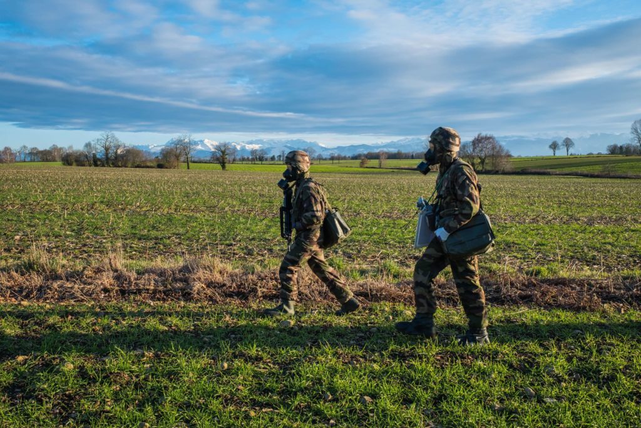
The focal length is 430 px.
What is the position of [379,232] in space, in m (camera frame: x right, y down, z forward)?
(2.19, 0.68, 15.89)

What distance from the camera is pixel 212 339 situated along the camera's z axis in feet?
17.5

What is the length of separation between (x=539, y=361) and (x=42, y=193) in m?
28.1

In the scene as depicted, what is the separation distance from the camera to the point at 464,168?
5078 millimetres

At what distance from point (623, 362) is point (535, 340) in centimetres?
91

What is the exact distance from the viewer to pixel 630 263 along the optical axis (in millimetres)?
11281

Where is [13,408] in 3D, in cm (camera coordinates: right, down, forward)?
(-273, 172, 378)

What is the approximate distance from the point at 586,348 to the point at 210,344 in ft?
15.1

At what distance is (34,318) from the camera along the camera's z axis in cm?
586

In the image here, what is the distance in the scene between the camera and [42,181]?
34.9m

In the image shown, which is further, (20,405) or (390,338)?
(390,338)

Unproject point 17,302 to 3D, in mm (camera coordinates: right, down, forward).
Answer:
(-4628, 1350, 6508)

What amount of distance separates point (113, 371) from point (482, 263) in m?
8.99

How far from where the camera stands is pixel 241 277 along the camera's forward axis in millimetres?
7594

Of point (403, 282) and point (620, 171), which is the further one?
point (620, 171)

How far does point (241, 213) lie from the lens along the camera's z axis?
20.3 meters

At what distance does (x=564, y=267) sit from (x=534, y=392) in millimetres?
7586

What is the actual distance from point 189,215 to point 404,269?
12.5 metres

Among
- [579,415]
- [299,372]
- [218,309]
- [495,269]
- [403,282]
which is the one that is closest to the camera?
[579,415]

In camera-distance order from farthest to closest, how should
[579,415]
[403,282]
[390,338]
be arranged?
[403,282] > [390,338] > [579,415]

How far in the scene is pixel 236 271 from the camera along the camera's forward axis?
8.05 m

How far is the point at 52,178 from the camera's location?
39.9m

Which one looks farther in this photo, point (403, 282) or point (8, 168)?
point (8, 168)
